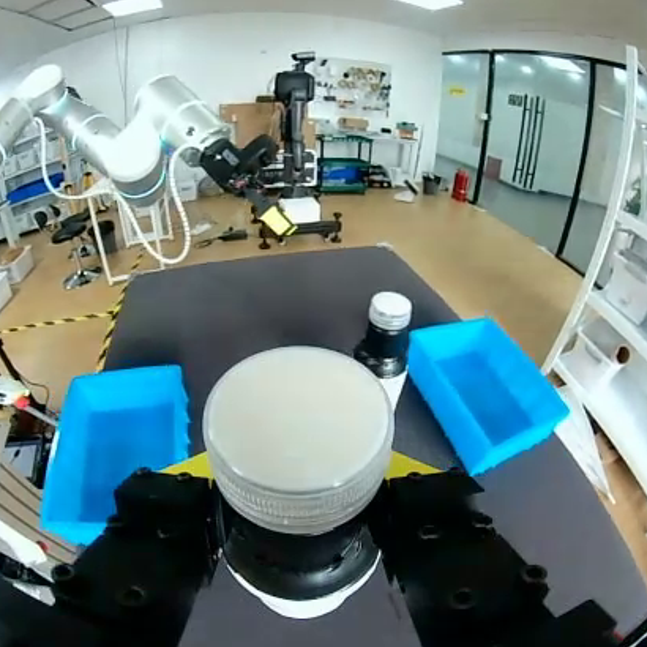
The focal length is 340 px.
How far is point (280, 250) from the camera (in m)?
2.554
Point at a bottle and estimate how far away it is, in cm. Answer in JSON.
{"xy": [384, 346], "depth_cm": 32.9}
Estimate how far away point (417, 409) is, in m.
0.459
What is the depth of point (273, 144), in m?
0.467
